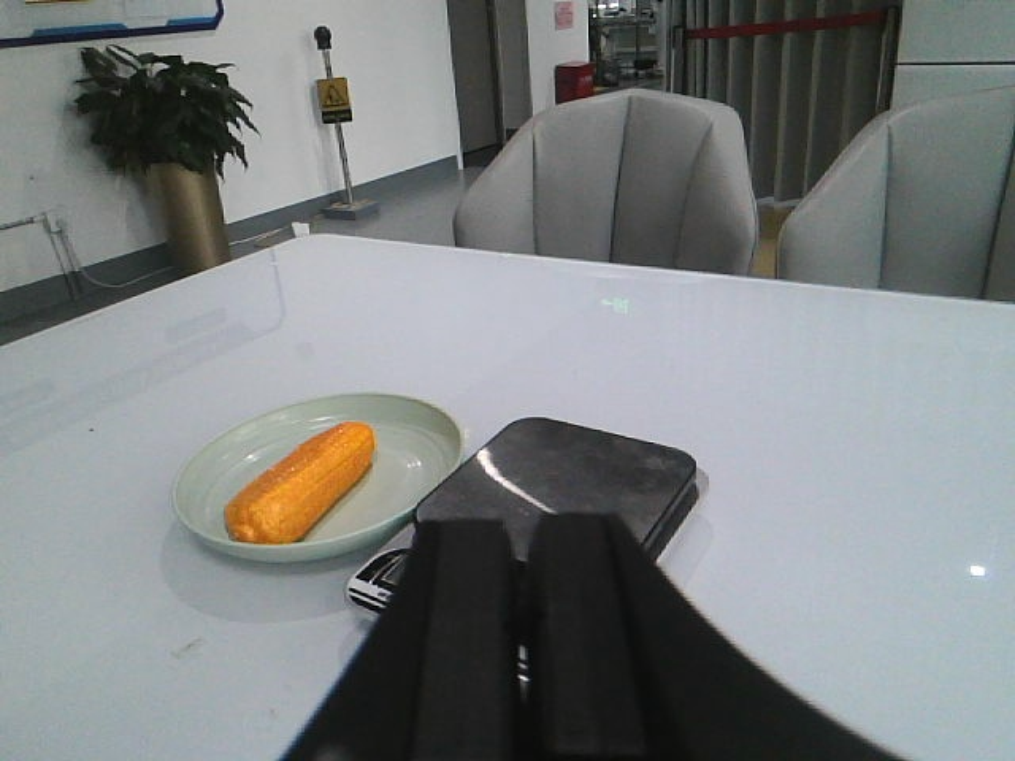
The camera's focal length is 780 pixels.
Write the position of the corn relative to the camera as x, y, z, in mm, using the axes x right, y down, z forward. [-134, 86, 478]
